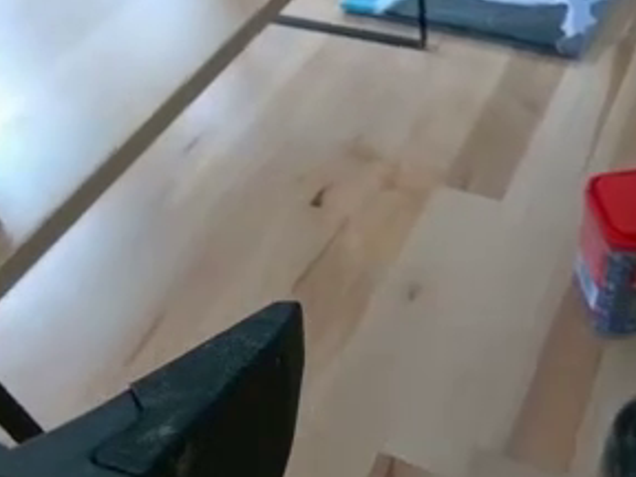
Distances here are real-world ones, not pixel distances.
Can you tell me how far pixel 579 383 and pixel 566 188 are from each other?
14.1 centimetres

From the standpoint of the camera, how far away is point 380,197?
471mm

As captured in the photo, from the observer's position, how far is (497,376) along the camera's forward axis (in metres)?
0.37

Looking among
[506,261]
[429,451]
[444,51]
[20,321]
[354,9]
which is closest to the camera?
[429,451]

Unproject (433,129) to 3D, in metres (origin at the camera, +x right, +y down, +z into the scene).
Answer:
(0.084, -0.079, 0.508)

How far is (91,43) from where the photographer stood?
1.224ft

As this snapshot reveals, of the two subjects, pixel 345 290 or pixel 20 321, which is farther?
pixel 20 321

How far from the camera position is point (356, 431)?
1.205 feet

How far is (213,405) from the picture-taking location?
7.7 cm

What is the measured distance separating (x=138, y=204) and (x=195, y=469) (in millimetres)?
451

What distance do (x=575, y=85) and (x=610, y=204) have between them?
21.5cm

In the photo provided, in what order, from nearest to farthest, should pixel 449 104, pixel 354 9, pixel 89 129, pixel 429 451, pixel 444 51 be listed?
pixel 89 129
pixel 429 451
pixel 449 104
pixel 444 51
pixel 354 9

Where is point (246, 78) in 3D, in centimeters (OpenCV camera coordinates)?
(-5.7, -13.0, 58.7)

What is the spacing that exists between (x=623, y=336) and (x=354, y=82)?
29.0 cm

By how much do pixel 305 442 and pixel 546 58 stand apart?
0.35 m

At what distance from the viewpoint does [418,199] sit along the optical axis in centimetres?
46.4

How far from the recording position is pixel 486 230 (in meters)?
0.44

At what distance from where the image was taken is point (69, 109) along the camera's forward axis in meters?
0.34

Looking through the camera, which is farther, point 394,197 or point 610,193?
point 394,197

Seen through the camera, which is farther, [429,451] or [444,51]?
[444,51]

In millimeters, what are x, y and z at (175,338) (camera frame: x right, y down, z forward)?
(-80, 57, 426)

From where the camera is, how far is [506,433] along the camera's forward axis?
0.35 metres

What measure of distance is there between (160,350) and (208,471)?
0.36 meters
